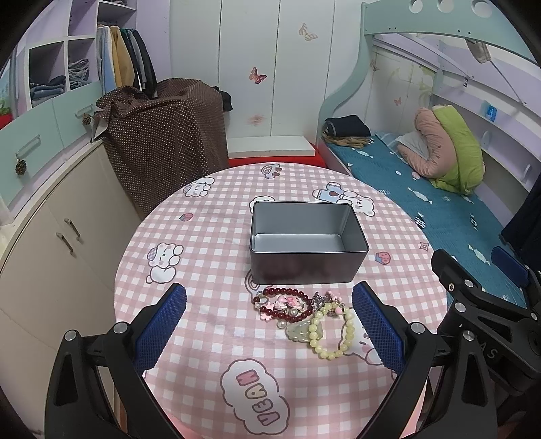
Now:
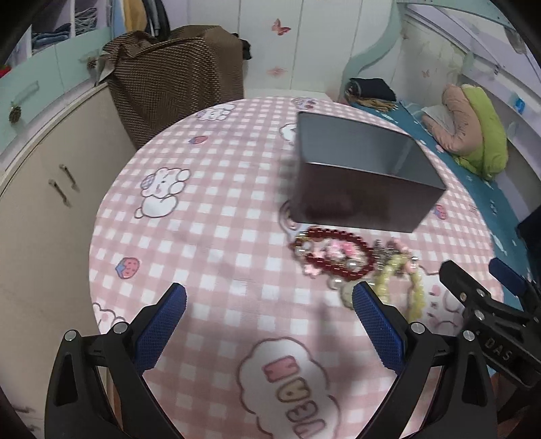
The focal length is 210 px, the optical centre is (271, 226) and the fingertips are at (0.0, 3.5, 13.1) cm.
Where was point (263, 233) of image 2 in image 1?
[235, 293]
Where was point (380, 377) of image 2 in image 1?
[318, 386]
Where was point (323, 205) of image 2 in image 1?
[275, 271]
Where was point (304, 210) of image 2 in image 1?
[262, 275]
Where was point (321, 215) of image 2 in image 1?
[275, 277]
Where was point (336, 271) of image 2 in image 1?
[282, 317]
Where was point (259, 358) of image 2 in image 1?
[234, 371]
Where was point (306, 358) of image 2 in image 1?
[263, 371]
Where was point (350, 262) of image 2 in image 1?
[292, 310]
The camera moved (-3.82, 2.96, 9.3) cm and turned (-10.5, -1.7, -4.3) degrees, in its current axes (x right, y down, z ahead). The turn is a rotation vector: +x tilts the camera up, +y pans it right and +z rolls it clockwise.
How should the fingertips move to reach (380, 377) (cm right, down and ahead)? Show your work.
In image 1: (318, 386)
Lens distortion: too large to triangulate
Estimated depth ~ 11.2 cm
Right of the camera ~ 8.3 cm
Down from the camera ~ 11.5 cm
From the fingertips = (right, down, depth) - fingertips = (8.3, 11.5, 11.2) - (0.0, 3.5, 13.1) = (8.3, 8.0, -1.9) cm
Is that point where the fingertips would close? no
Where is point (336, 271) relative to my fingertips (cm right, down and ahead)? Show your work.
In image 1: (282, 317)
Lens distortion: small
Corrected for the turn = (282, 317) rotated by (10.5, 1.7, 4.3) degrees = (282, 275)
Disparity in x = 282 - 336 = -54 px
Pixels from centre = 282 - 271 = 11 px
Depth = (focal length * move right - pixels from centre * move ahead) / disparity = (210 * (-3.82) - 11 * 9.3) / (-54) = (-802.2 - 102.3) / (-54) = -904.5 / (-54) = 16.8 cm
Right of the camera ~ 5.4 cm
Down from the camera ~ 3.8 cm
From the fingertips = (right, down, depth) - fingertips = (5.4, 3.8, 16.8) - (0.0, 3.5, 13.1) = (5.4, 0.3, 3.7) cm
Is that point where the fingertips would close? no
